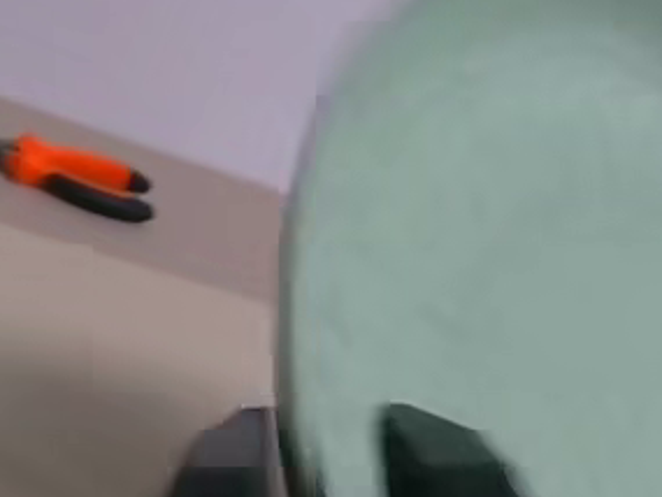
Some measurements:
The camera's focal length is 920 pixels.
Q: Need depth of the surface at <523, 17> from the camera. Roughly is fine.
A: About 16 cm.
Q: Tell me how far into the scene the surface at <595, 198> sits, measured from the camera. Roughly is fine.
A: About 16 cm.
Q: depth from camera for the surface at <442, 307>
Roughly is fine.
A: About 14 cm.
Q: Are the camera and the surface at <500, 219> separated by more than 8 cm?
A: Yes.
